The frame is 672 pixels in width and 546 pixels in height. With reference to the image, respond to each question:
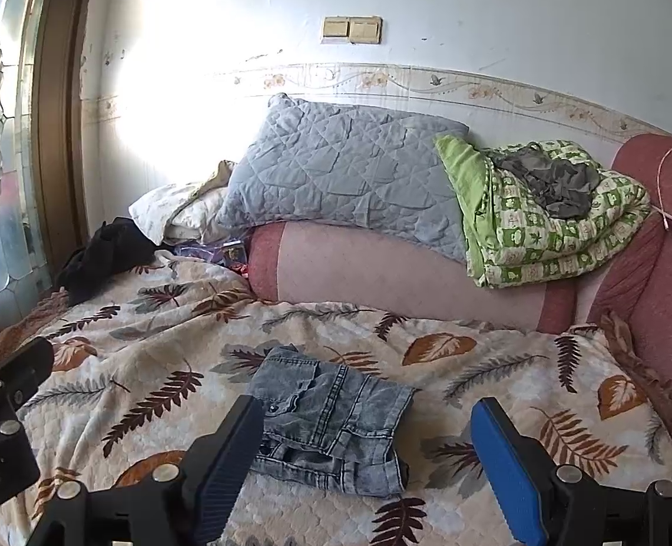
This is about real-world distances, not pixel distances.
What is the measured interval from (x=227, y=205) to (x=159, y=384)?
46.7 centimetres

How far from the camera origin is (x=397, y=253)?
78.2 cm

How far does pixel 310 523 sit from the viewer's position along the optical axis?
322mm

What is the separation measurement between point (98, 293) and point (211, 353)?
0.433 meters

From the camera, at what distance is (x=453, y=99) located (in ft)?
2.898

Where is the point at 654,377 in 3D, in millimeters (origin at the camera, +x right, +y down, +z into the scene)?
(620, 191, 480)

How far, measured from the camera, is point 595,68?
737 mm

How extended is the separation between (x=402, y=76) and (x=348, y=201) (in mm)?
445

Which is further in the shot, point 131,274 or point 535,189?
point 131,274

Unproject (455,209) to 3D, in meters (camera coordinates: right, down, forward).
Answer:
(0.245, -0.134, 0.715)

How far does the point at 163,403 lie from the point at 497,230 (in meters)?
0.650

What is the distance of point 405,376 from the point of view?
0.576 meters

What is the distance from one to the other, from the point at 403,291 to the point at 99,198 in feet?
4.121

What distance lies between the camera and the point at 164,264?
34.87 inches

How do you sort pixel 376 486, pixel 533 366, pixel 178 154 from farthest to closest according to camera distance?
pixel 178 154 → pixel 533 366 → pixel 376 486

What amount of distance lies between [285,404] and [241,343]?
0.790ft

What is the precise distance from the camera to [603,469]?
13.92 inches

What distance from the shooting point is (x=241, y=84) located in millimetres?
990

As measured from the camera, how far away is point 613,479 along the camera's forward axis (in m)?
0.333

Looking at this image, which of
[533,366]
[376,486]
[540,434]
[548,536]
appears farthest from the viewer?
[533,366]

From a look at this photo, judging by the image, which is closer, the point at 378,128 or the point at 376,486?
the point at 376,486

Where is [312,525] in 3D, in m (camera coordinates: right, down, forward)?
(-0.031, 0.269, 0.321)

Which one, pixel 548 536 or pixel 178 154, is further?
pixel 178 154
